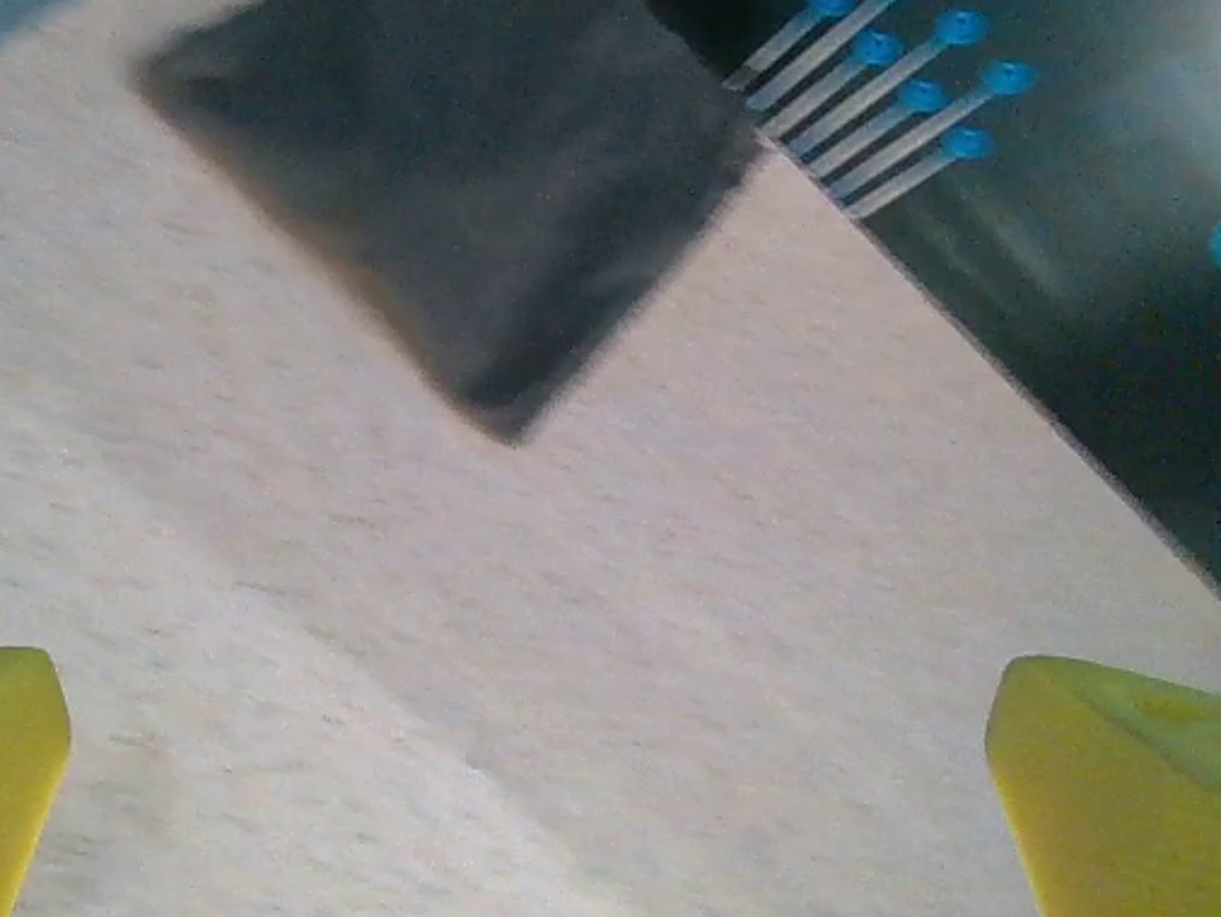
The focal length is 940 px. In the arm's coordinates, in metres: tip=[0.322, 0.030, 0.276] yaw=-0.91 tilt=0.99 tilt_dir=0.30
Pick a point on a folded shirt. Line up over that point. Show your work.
Folded shirt: pixel (450, 143)
Spot straight below the gripper: (146, 758)
Error right in the image ≈ 0.080 m
Error up in the image ≈ 0.248 m
Image right, in the arm's axes = (cos(yaw), sin(yaw)) = (cos(-0.91), sin(-0.91)) = (0.614, -0.790)
Image up, in the arm's axes = (-sin(yaw), cos(yaw)) = (0.790, 0.614)
Move = error right × image right + error up × image up = 0.080 × (0.614, -0.790) + 0.248 × (0.790, 0.614) = (0.245, 0.089) m
New position = tip + move = (0.322, 0.030) + (0.245, 0.089) = (0.567, 0.119) m
Length of the move = √(0.245² + 0.089²) = 0.261 m
Lined up before the move (within 0.02 m)? 0.261 ≥ 0.02, so no
